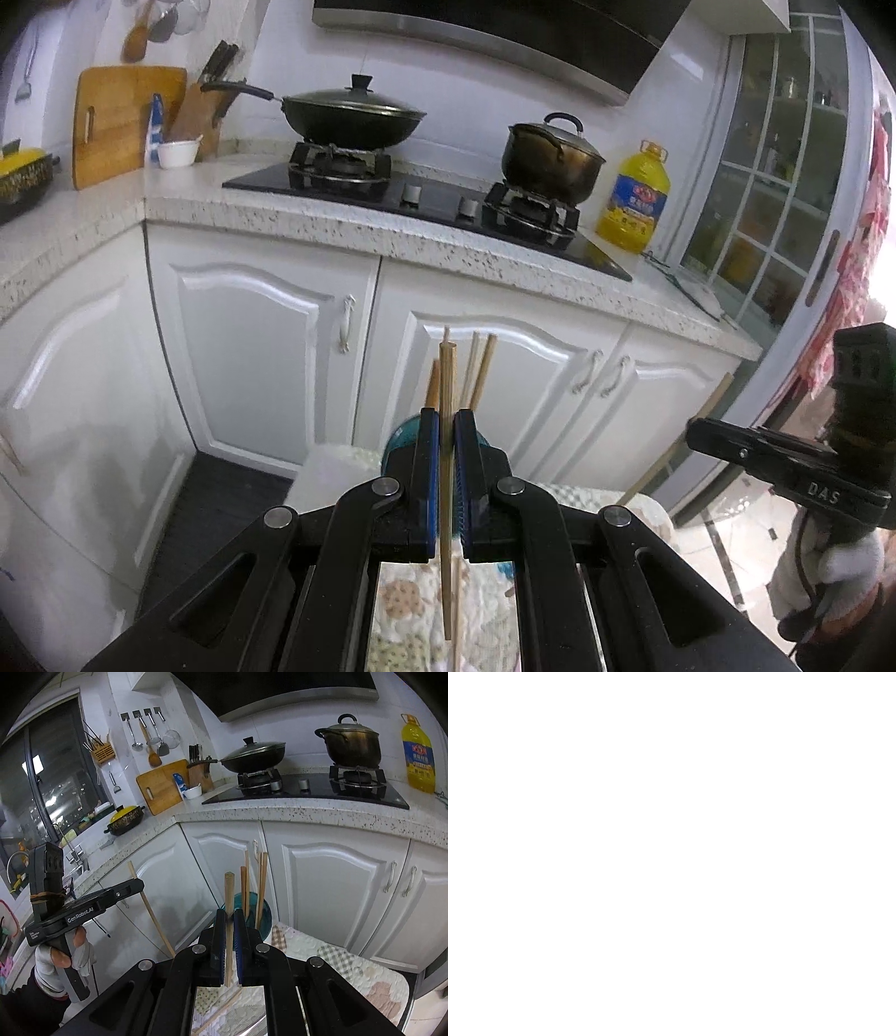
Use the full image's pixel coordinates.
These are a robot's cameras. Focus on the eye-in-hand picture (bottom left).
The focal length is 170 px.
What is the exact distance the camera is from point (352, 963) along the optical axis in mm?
262

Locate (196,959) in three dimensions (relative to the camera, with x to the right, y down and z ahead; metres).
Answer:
(-0.014, 0.040, 0.071)

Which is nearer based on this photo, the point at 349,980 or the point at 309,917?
the point at 349,980

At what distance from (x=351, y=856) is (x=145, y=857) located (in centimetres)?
76.2

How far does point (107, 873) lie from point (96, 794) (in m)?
0.806

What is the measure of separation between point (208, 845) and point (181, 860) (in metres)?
0.180

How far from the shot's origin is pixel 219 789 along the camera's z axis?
3.115 ft

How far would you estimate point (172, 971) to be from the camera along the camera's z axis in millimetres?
61

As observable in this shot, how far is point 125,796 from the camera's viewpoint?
1001 millimetres

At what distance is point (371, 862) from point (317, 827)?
185 millimetres

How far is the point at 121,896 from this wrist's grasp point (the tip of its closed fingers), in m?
0.134

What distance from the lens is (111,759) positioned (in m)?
0.818

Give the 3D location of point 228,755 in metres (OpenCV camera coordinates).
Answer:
(0.013, -0.497, 0.630)

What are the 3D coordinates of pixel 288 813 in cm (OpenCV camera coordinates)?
(15.9, -14.4, 40.2)

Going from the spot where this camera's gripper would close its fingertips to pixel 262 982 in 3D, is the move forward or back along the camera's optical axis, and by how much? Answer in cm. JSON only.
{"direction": "back", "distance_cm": 6.3}

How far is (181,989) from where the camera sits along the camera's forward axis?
5.2 cm

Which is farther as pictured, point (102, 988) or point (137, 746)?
point (137, 746)

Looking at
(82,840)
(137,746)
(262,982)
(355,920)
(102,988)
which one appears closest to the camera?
(262,982)

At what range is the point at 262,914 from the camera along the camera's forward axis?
34.2 cm

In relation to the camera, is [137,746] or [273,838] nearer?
[273,838]

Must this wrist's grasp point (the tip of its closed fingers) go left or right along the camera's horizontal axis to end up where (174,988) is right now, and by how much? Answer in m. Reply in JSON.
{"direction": "left", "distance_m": 0.021}

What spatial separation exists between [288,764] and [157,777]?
0.777 metres

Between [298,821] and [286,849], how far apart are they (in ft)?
0.408

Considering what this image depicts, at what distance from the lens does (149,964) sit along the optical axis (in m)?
0.063

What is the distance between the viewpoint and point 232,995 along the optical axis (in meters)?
0.308

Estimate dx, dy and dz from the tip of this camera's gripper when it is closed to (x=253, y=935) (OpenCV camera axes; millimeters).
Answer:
(14, 1, -36)

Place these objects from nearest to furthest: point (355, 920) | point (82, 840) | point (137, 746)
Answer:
point (355, 920) → point (137, 746) → point (82, 840)
